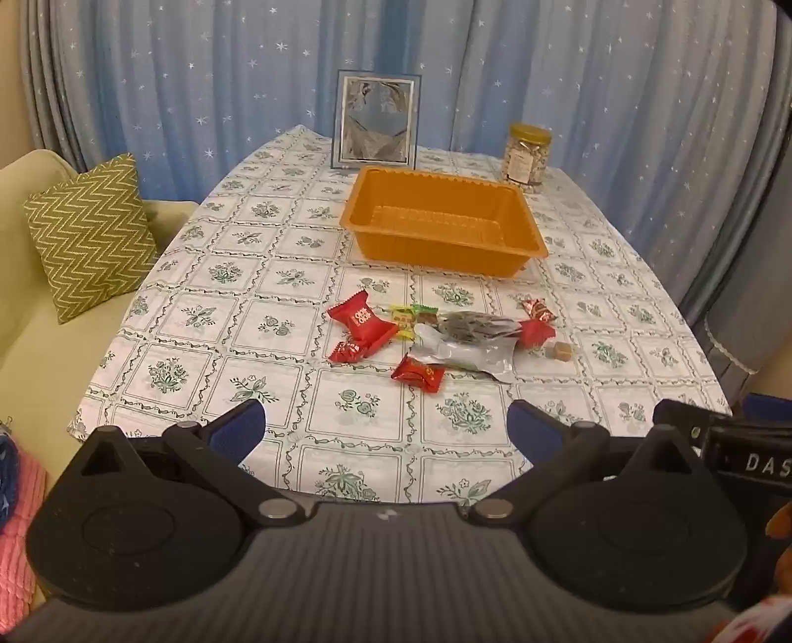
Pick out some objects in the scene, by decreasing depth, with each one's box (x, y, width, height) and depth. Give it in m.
- blue curtain: [36, 0, 740, 301], 0.764 m
- green zigzag pillow: [23, 153, 134, 170], 0.760 m
- jar with gold lid: [501, 123, 50, 70], 0.694 m
- silver picture frame: [331, 70, 90, 99], 0.688 m
- orange plastic tray: [341, 167, 207, 110], 0.602 m
- yellow candy wrapper: [389, 305, 26, 35], 0.415 m
- brown cube: [552, 342, 21, 20], 0.392 m
- red candy packet: [327, 290, 72, 67], 0.385 m
- silver snack packet: [409, 323, 108, 60], 0.373 m
- red candy packet: [328, 341, 36, 22], 0.370 m
- red candy packet: [518, 319, 37, 30], 0.367 m
- red candy packet: [391, 354, 55, 39], 0.354 m

